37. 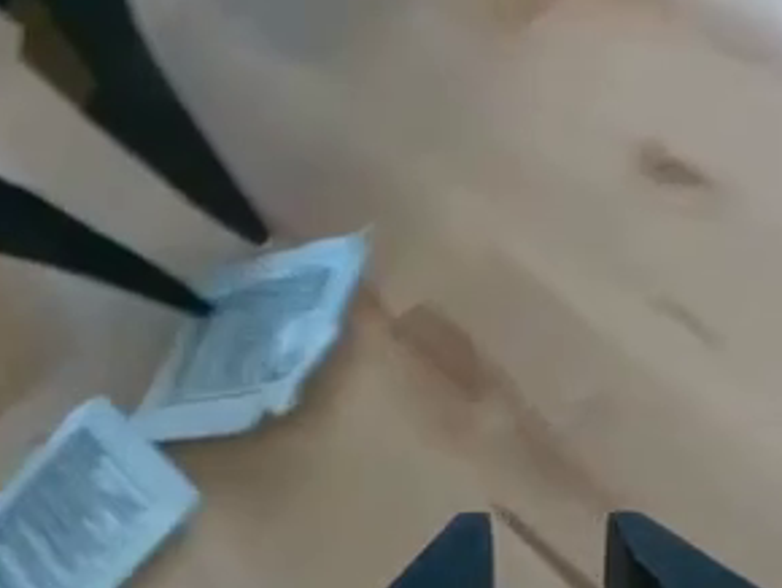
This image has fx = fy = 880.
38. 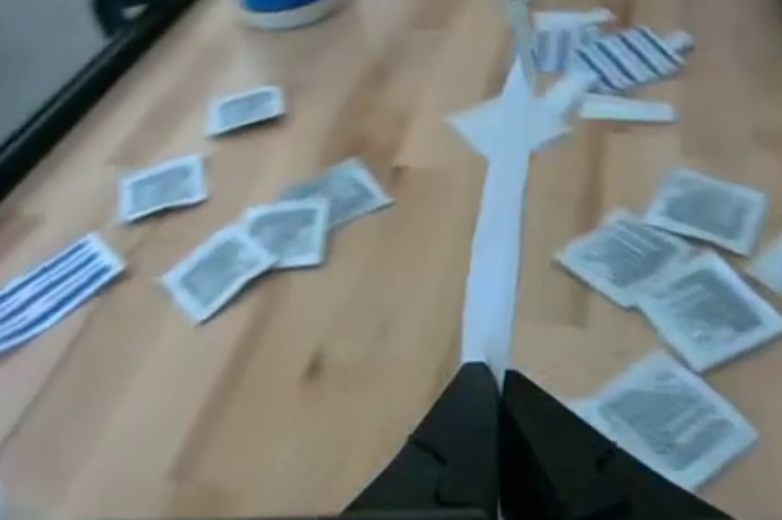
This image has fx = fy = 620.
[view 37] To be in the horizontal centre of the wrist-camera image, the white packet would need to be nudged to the right.
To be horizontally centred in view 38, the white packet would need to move left.
